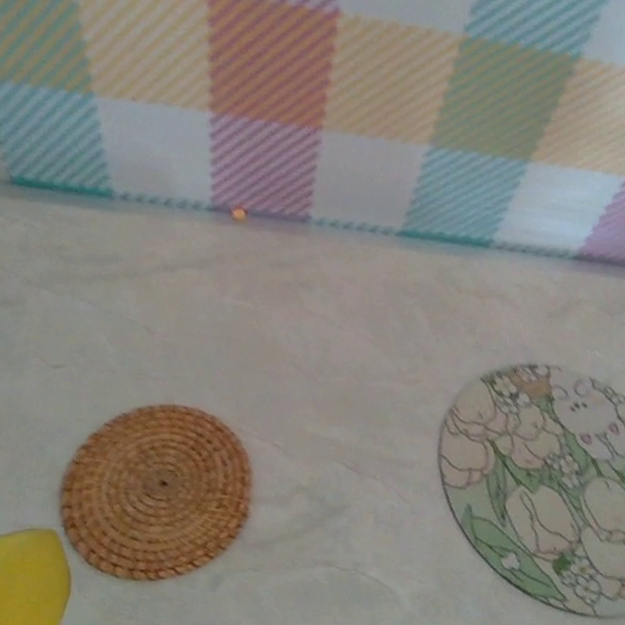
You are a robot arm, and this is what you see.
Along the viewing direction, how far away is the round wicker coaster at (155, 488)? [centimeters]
Looks like 32.7cm.
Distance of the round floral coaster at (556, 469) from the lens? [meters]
The depth is 0.383m.
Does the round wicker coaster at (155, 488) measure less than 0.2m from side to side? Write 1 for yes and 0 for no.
1
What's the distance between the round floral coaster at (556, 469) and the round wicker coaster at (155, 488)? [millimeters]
Somewhere around 261mm.
